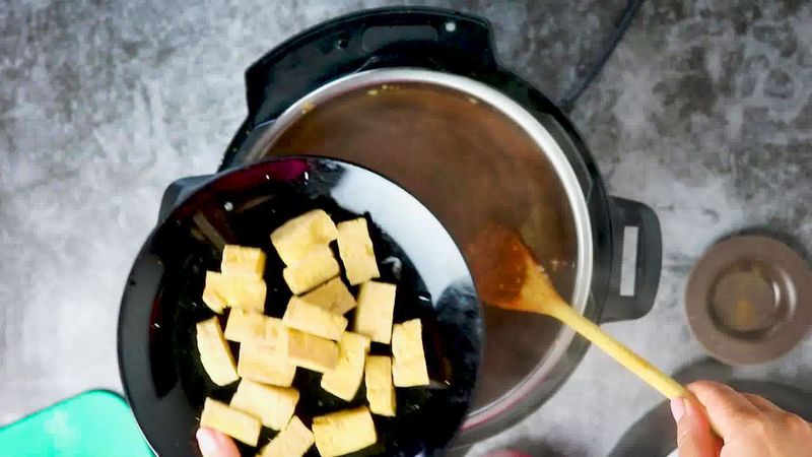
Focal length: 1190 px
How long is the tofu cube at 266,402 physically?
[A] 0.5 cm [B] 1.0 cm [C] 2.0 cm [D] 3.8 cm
[D]
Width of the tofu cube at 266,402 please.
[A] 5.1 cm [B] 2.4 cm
[B]
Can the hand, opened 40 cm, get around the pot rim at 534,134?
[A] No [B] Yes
[B]
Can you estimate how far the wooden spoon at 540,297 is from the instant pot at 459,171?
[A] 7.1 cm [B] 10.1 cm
[B]
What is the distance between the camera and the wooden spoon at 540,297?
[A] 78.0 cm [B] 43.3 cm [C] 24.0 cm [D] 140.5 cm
[A]
